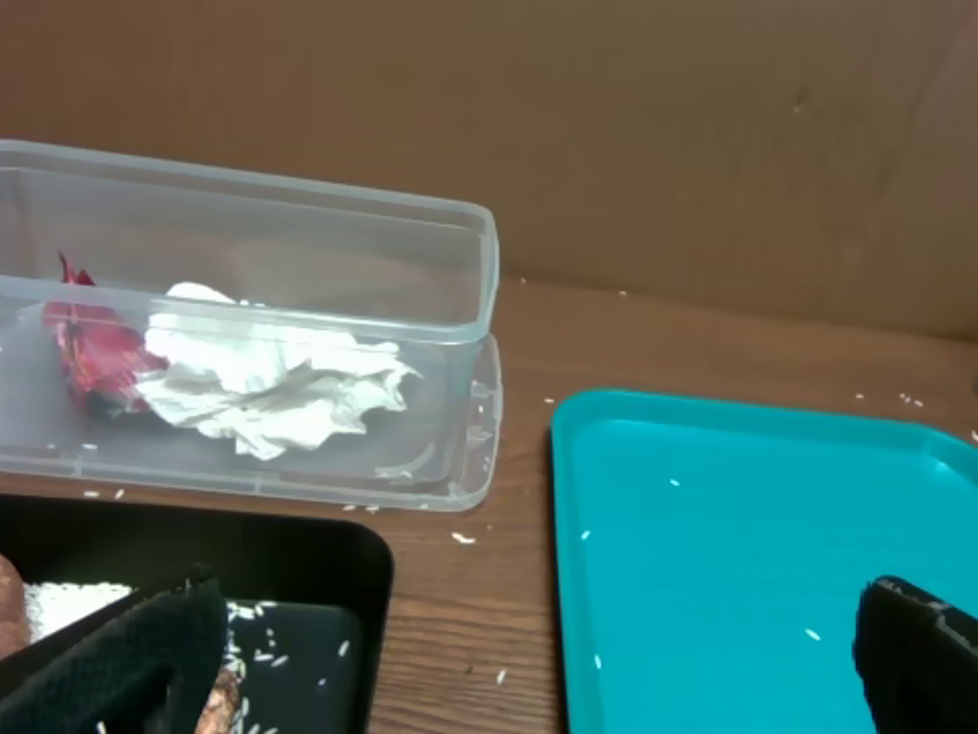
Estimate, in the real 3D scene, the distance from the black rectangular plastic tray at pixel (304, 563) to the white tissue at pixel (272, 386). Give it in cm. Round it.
~9 cm
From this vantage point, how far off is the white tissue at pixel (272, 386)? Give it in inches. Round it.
~13 in
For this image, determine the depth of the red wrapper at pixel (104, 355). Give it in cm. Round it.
~31 cm
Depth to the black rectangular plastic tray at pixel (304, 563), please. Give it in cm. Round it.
~27 cm
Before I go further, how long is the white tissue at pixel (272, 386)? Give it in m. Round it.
~0.13 m
